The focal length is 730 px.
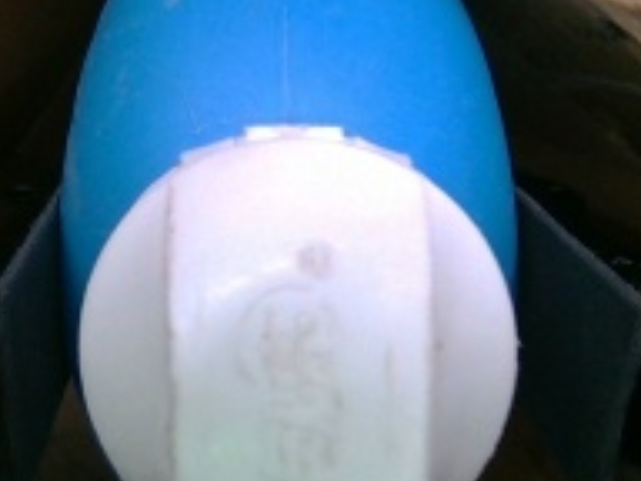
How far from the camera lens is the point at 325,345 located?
0.190 ft

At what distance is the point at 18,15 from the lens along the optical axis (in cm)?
14.9

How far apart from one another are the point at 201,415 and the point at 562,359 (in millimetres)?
50

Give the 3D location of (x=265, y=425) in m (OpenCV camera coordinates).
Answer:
(-0.005, 0.015, 0.058)

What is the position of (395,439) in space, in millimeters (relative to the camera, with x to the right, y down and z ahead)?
(6, 16, 59)

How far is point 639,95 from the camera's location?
0.315 ft

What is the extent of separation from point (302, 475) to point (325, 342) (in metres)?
0.011

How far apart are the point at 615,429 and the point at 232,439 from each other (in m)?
0.045

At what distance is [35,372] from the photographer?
0.080 m

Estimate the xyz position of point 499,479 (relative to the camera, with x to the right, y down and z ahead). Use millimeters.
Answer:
(40, 55, 178)

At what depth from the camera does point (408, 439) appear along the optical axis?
59 millimetres

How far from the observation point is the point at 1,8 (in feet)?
0.453

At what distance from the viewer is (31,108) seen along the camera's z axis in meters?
0.201

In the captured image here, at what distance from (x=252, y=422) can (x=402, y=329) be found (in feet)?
0.046

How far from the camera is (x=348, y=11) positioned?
77mm

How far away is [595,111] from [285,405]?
0.077m

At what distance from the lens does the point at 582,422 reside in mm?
87
